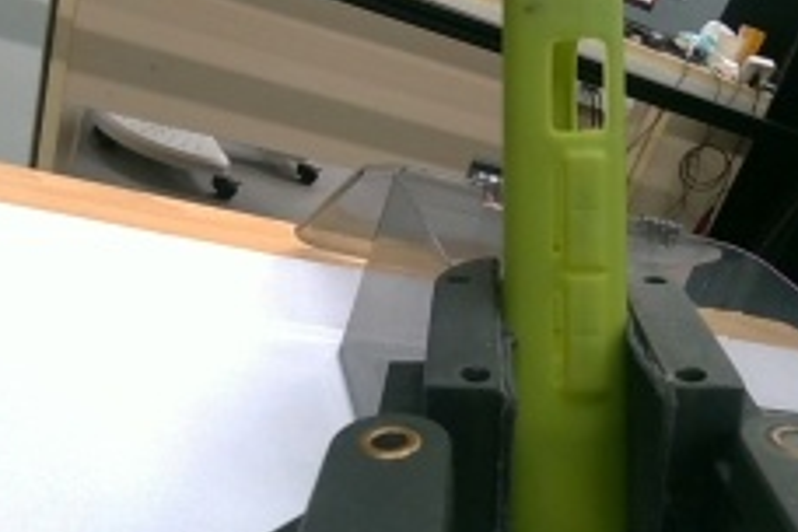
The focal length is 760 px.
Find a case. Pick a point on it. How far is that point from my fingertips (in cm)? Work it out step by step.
Where the fingertips would meet: pixel (539, 329), depth ≈ 11.4 cm
Case: pixel (565, 281), depth ≈ 9.0 cm
Forward = object depth − fingertip depth = 9.0 − 11.4 = -2.4 cm
Right of the fingertips ≈ 0.1 cm
Down from the fingertips ≈ -0.7 cm
Distance = √(forward² + right² + down²) = √((-2.4)² + 0.1² + (-0.7)²) = 2.5 cm
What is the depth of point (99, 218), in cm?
44.9
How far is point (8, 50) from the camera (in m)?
1.239
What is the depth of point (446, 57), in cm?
147.7
